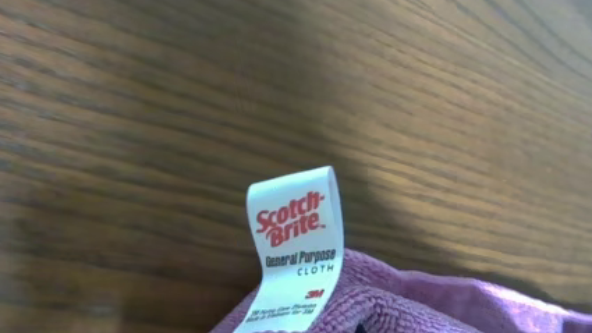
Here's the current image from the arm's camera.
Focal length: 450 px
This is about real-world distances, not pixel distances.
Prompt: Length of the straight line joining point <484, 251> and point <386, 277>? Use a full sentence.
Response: distance from point <484, 251> to point <386, 277> is roughly 6.3 centimeters

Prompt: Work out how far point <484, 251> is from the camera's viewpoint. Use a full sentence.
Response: Point <484, 251> sits 19.8 centimeters from the camera.

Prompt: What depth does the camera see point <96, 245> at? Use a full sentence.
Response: In camera coordinates, point <96, 245> has a depth of 12.3 centimeters.

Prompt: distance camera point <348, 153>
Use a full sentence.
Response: Along the camera's viewing axis, point <348, 153> is 16.6 centimeters out.

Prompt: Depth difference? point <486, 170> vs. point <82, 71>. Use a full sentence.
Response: Relative to the camera, point <486, 170> is deeper than point <82, 71> by 7.8 centimeters.

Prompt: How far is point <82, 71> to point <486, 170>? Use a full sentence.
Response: Measured in 3D, the distance from point <82, 71> to point <486, 170> is 16.7 centimeters.

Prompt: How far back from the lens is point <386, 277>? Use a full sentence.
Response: The distance from the camera to point <386, 277> comes out to 16.3 centimeters.

